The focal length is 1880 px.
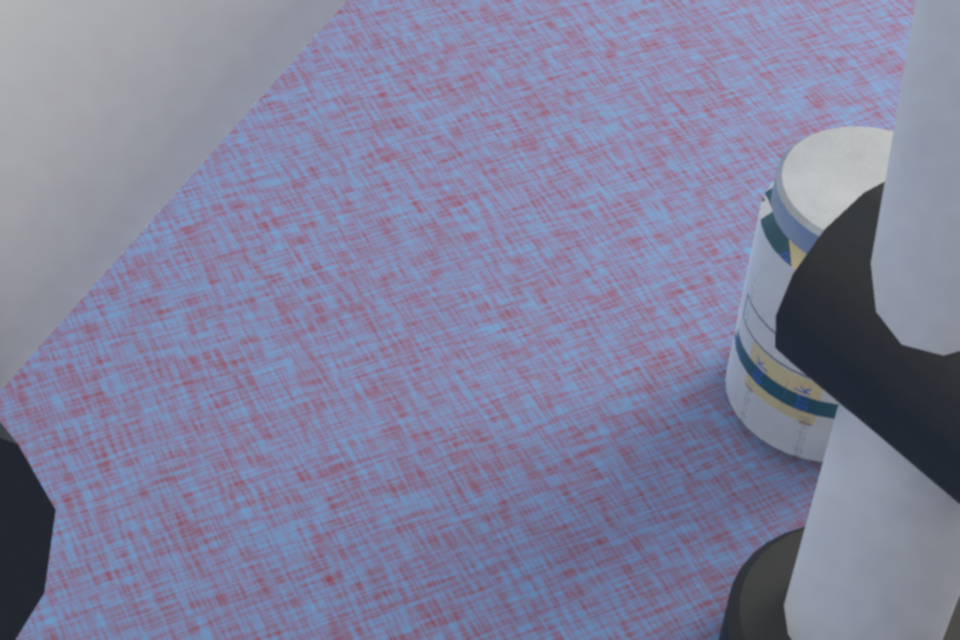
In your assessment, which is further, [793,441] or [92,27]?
[793,441]

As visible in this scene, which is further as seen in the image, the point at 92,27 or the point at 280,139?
the point at 280,139

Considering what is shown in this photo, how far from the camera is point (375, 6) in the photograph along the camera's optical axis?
96.9 centimetres

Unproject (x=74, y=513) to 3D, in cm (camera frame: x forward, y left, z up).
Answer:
(72.7, 15.7, -7.5)

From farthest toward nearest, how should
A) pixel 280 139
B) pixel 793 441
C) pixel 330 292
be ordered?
pixel 280 139, pixel 330 292, pixel 793 441

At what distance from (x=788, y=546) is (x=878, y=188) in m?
0.177

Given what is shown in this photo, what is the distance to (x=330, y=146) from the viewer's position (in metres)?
0.889

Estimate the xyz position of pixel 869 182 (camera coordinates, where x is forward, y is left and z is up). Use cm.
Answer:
(70.5, -14.6, 5.1)

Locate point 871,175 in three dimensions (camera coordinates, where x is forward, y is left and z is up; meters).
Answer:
(0.708, -0.147, 0.054)

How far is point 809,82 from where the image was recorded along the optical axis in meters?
0.942

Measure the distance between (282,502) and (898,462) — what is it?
265 mm

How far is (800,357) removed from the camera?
572 millimetres

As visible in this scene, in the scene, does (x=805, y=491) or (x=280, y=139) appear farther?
(x=280, y=139)

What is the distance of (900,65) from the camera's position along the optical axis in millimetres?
955

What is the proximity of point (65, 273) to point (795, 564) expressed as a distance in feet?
1.451

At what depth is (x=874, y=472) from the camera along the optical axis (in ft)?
1.897

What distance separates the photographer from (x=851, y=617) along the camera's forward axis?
62.4cm

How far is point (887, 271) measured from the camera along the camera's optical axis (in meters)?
0.528

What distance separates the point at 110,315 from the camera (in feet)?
2.636

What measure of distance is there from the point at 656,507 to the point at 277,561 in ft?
0.493

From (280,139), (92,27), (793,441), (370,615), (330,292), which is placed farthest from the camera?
(280,139)

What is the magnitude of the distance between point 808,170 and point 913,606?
178 mm

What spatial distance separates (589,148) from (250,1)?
2.159 ft
